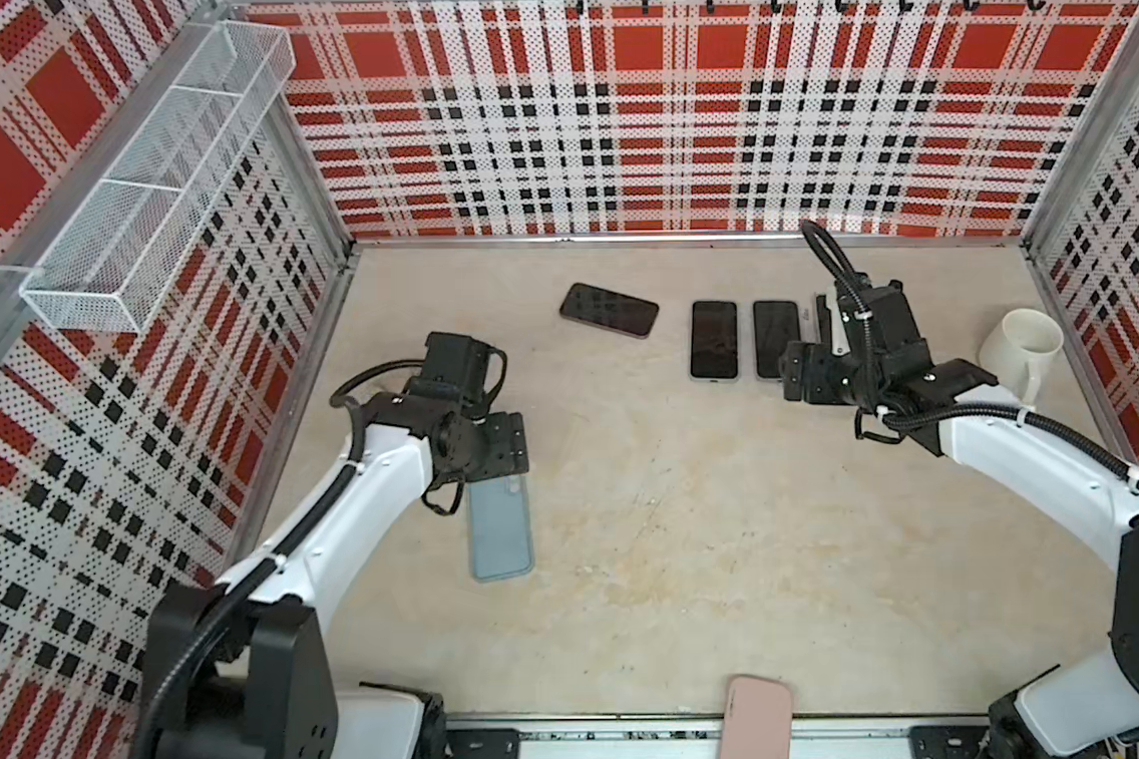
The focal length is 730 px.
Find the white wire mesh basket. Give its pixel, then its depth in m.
(140, 223), 0.728 m
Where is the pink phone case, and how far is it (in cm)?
(756, 730), 75.9 cm
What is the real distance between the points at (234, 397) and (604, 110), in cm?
64.9
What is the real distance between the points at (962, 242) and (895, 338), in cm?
66.9
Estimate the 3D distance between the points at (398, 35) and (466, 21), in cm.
9.9
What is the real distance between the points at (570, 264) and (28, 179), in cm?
70.2
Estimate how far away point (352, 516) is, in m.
0.506
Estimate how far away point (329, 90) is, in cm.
104.7
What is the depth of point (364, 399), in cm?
103.8
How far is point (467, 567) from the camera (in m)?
0.887
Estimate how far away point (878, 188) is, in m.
1.217
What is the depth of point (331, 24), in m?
0.969
